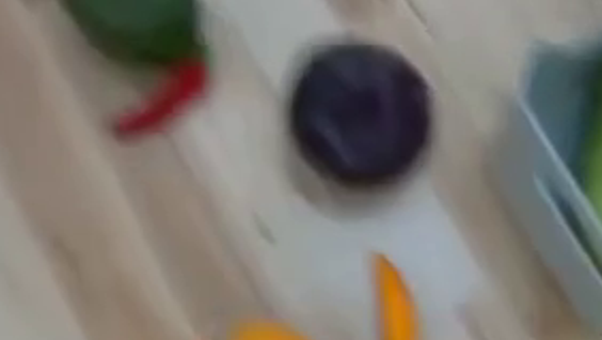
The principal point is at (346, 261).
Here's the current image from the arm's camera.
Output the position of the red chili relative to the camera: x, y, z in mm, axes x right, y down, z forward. [-92, -83, 331]
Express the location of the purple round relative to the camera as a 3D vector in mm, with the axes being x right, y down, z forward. [2, -62, 282]
